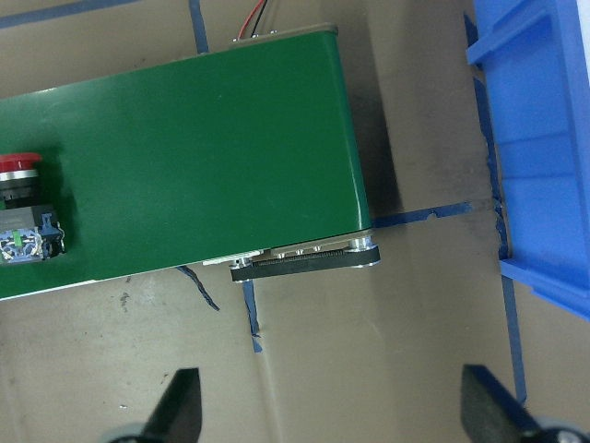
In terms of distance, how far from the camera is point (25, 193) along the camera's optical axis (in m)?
0.309

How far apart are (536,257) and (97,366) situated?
16.09 inches

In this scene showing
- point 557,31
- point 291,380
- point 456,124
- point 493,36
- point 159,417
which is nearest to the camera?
point 159,417

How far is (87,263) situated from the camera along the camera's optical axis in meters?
0.330

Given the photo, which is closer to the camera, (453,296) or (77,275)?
(77,275)

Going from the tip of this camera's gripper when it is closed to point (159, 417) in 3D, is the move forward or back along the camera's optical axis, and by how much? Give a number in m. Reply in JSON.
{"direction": "back", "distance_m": 0.046}

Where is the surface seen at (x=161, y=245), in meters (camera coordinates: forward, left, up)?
(0.328, 0.107, -0.021)

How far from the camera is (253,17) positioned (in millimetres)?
379

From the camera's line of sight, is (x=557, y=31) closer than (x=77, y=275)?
Yes

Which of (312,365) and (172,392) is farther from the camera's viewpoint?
(312,365)

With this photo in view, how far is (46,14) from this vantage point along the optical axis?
38.2 cm

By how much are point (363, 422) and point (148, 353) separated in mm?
217

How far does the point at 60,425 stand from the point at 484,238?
0.447m

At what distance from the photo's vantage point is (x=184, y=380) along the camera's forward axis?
5.28 inches

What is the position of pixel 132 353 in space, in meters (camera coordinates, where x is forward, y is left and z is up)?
(0.410, 0.162, -0.129)

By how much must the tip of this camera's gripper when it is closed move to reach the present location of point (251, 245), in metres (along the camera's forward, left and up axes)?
(0.166, 0.048, 0.040)

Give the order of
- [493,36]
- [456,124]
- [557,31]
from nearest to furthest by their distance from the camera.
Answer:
[557,31], [493,36], [456,124]

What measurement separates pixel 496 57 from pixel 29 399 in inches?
20.86

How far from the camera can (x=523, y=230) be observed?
0.360 metres

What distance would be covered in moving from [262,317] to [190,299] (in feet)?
0.231

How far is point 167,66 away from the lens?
1.037 feet

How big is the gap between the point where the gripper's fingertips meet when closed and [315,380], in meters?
0.265

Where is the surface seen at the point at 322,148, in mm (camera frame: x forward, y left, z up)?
(321, -16, 53)

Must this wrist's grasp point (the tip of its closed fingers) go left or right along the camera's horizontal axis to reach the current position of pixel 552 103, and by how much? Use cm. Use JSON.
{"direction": "right", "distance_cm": 15.3}

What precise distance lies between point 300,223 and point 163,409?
0.216 meters

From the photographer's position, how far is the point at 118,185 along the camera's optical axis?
0.327 m

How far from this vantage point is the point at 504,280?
0.395 meters
